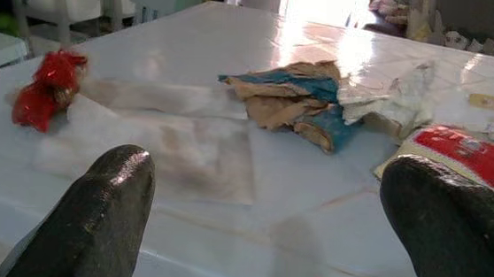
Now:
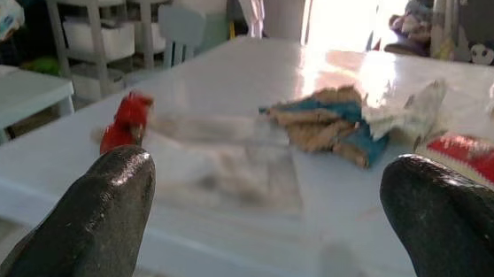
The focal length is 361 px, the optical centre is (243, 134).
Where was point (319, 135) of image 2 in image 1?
[282, 112]
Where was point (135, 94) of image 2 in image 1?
[64, 50]
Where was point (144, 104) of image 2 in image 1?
[75, 63]
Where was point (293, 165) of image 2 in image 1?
[249, 144]
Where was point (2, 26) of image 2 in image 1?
out of view
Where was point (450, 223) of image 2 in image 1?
on the gripper
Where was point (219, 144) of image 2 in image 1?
[165, 116]
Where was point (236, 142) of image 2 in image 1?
[186, 115]
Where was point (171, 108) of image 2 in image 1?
[116, 72]
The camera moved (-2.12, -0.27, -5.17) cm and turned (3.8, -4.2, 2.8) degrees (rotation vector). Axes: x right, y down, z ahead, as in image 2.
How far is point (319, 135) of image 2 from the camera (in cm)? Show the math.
In image 1: (282, 112)
Lens distortion: small
With the camera's turn undone = (282, 112) rotated by (-3.8, 4.2, -2.8) degrees = (308, 133)
Shift in x = 308 - 319 = -11 px
Pixels from centre = 308 - 243 = 65 px
Depth = (focal length * move right - pixels from centre * move ahead) / shift = (361 * (-2.12) - 65 * (-5.17)) / (-11) = (-765.32 - (-336.05)) / (-11) = -429.27 / (-11) = 39.0 cm
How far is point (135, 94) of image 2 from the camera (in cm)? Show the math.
In image 1: (64, 50)
Lens distortion: small
With the camera's turn undone = (64, 50) rotated by (-3.8, 4.2, -2.8) degrees = (95, 85)
Shift in x = 95 - 135 = -40 px
Pixels from centre = 95 - 243 = -148 px
Depth = (focal length * move right - pixels from centre * move ahead) / shift = (361 * (-2.12) - (-148) * (-5.17)) / (-40) = (-765.32 - 765.16) / (-40) = -1530.48 / (-40) = 38.3 cm
